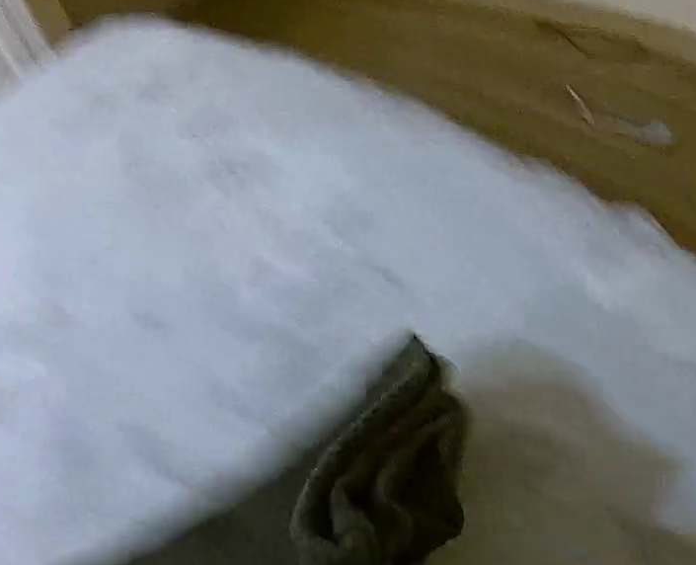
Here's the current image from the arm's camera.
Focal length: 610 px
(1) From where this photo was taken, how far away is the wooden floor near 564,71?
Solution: 52.7 inches.
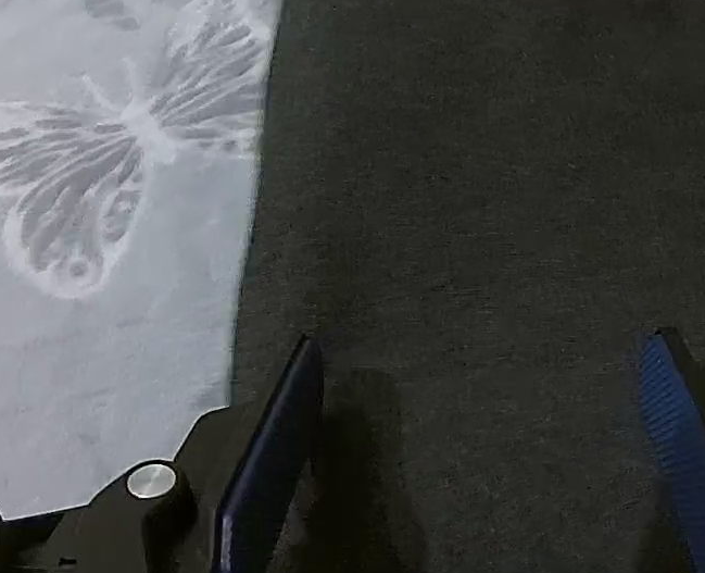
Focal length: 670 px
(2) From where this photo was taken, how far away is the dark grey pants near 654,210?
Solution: 6.6 inches.
